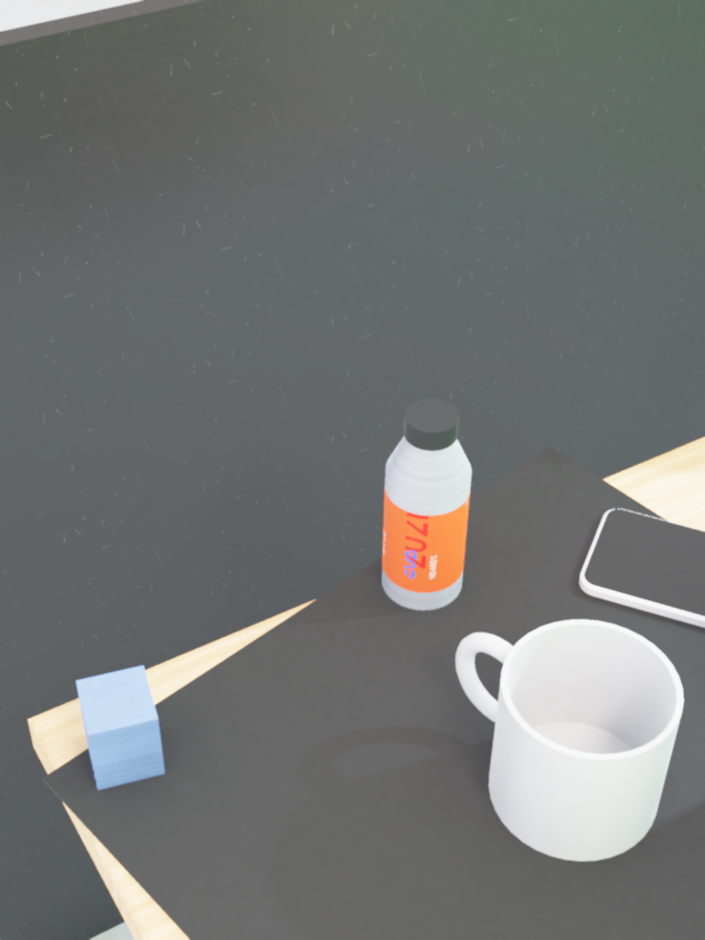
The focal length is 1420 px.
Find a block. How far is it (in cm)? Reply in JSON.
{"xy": [121, 727], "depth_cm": 72.4}
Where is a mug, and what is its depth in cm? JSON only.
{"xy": [583, 711], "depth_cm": 77.5}
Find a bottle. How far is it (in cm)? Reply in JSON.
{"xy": [426, 509], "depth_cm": 79.6}
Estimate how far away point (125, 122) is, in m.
0.948
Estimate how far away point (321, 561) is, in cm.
132.5
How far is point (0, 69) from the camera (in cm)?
88.1
